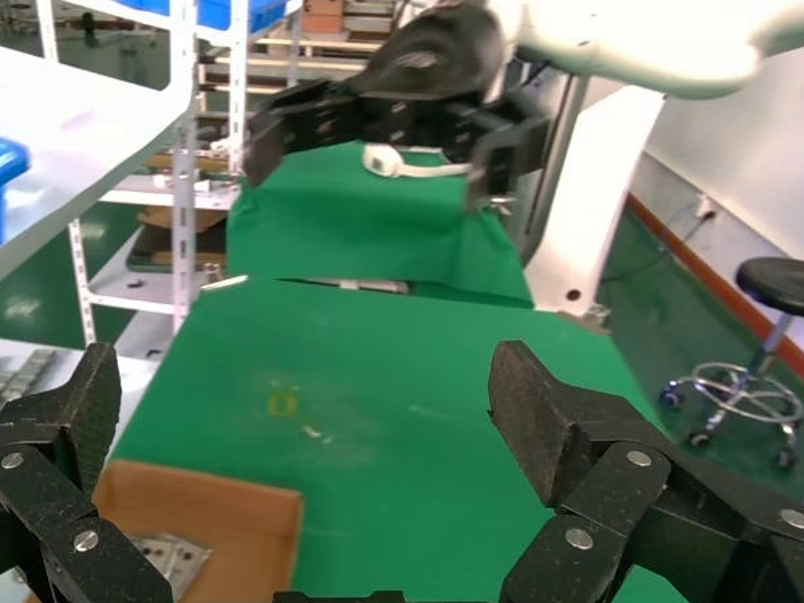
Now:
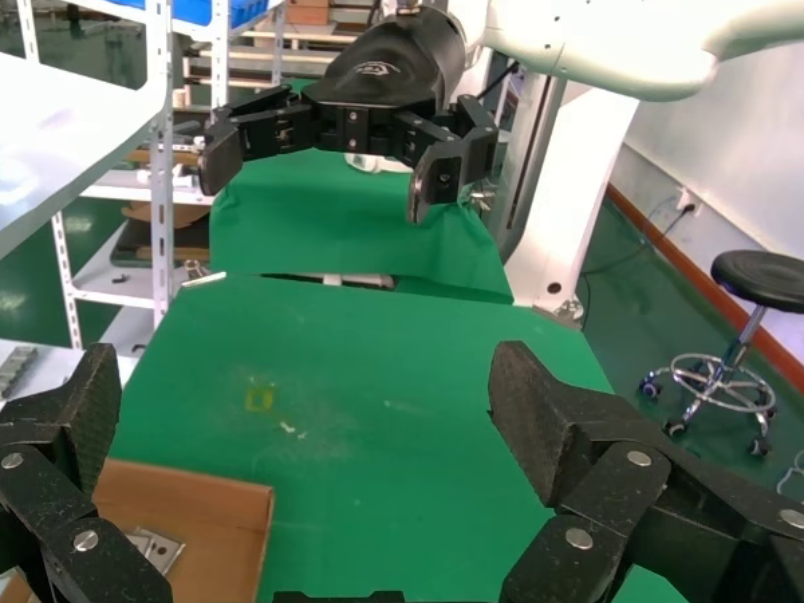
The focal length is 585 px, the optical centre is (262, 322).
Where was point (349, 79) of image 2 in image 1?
[390, 71]
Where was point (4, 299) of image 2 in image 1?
[21, 303]
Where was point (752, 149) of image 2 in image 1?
[774, 155]
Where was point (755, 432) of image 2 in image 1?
[781, 443]
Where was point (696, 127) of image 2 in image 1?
[716, 134]
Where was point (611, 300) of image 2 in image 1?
[629, 308]
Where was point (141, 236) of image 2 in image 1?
[157, 241]
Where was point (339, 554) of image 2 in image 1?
[368, 561]
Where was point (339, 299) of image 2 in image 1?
[359, 303]
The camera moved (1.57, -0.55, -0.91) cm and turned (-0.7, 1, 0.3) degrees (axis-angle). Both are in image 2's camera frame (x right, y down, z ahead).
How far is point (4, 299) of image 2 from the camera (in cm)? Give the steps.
Match in image 1: (21, 303)
Lens distortion: small
With the camera's turn undone = (21, 303) rotated by (0.7, -1, -0.3) degrees = (9, 297)
Disparity in x = 9 − 4 = 5 px, too small to triangulate
Estimated depth ≈ 225.4 cm
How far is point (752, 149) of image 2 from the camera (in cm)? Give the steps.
Match in image 1: (774, 155)
Lens distortion: small
With the camera's turn undone = (774, 155) rotated by (0.7, -1, -0.3) degrees = (757, 147)
Disparity in x = 757 − 752 = 5 px, too small to triangulate
Estimated depth ≈ 251.8 cm
